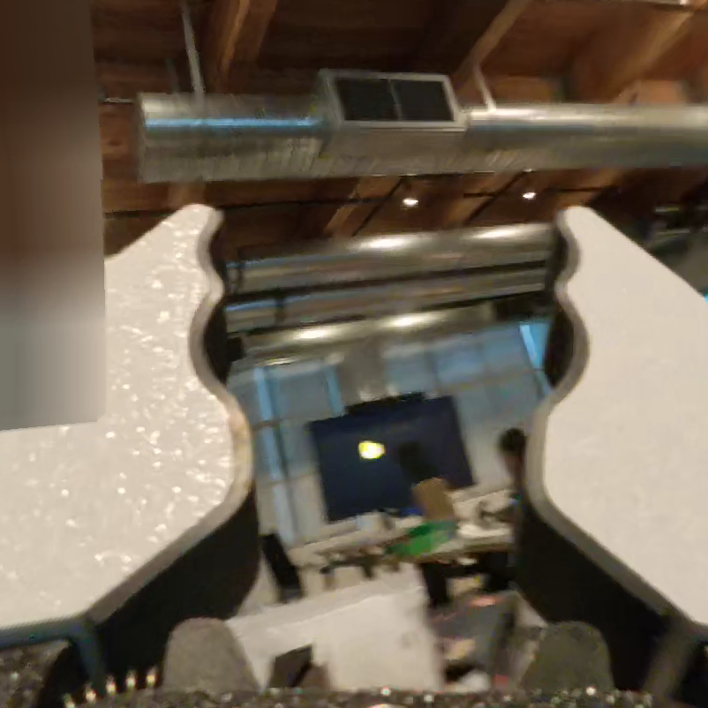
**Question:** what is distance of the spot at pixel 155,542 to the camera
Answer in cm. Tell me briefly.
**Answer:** The distance between the lens and the spot at pixel 155,542 is 7.1 cm.

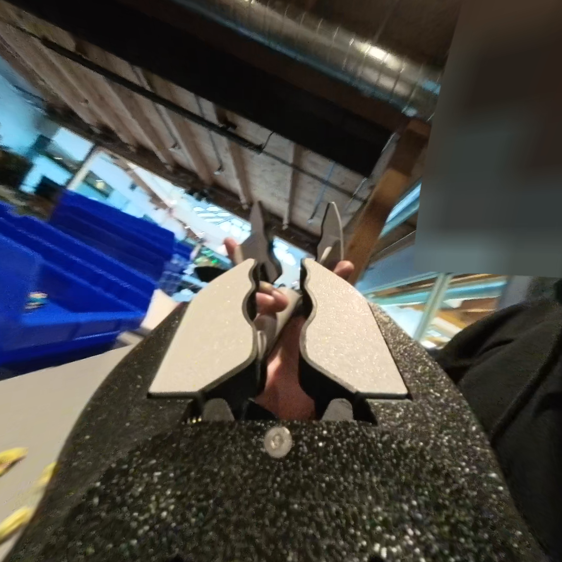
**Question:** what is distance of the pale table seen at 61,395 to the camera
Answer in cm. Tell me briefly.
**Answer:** The distance between the lens and the pale table seen at 61,395 is 20.7 cm.

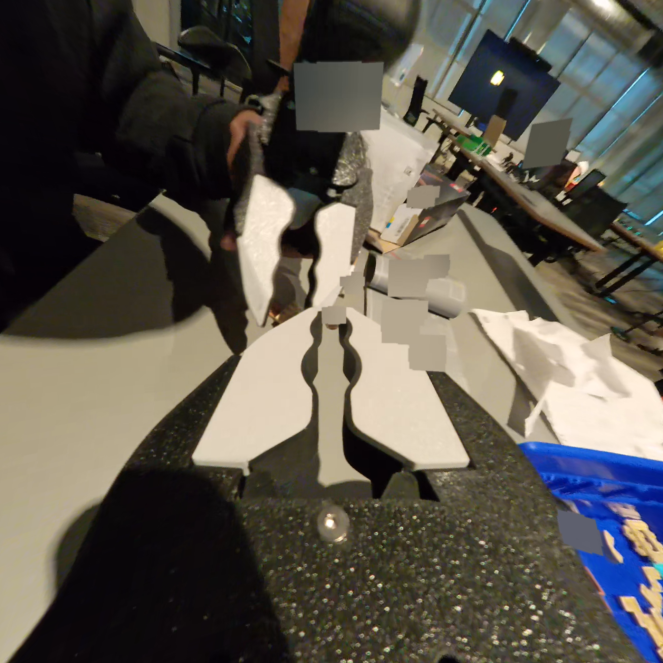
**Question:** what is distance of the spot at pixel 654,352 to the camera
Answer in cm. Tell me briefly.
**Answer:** The distance between the lens and the spot at pixel 654,352 is 321.5 cm.

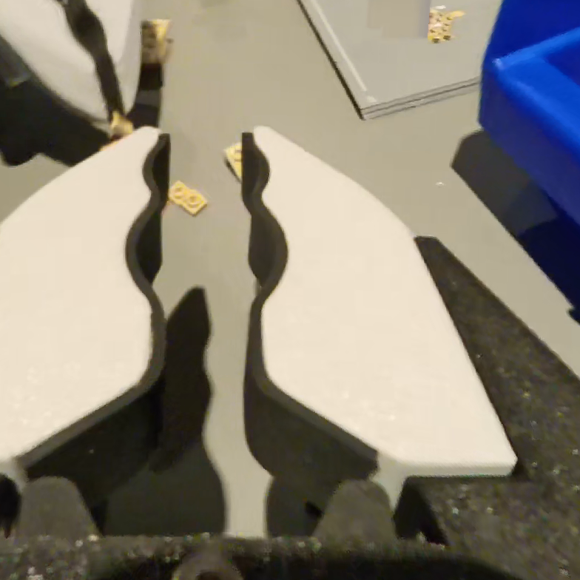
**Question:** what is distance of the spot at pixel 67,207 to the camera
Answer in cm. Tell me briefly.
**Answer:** The distance between the lens and the spot at pixel 67,207 is 9.5 cm.

